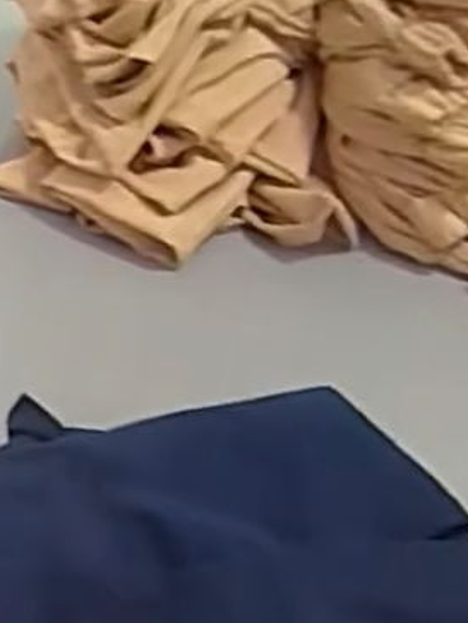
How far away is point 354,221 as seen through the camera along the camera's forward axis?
3.000 ft

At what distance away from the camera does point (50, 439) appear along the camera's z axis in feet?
2.103

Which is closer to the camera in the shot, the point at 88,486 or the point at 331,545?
the point at 331,545

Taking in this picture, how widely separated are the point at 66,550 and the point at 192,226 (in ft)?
1.210

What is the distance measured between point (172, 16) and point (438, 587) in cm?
54.0

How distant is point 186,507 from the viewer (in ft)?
1.846

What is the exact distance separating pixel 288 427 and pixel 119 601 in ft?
0.436

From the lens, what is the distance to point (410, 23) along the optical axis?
2.903ft

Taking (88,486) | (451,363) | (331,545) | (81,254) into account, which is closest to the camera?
(331,545)

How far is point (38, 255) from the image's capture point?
0.898 metres

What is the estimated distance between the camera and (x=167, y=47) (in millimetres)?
882

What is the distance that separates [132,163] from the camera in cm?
88.9

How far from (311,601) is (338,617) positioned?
0.047ft

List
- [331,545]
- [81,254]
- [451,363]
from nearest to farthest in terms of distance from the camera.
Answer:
[331,545] → [451,363] → [81,254]

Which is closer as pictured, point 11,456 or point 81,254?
point 11,456

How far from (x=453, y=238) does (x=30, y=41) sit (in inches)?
16.11

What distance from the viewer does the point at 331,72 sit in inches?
36.61

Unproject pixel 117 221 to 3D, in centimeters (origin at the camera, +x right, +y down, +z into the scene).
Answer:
(-9.1, -7.0, 86.9)

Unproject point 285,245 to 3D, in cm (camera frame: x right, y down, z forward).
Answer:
(4.0, -5.3, 90.2)

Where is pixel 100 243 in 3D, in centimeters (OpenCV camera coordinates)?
(-10.7, -5.4, 88.4)

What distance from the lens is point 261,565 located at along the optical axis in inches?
20.79

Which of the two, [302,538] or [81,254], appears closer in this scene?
[302,538]

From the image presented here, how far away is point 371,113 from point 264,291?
0.568ft
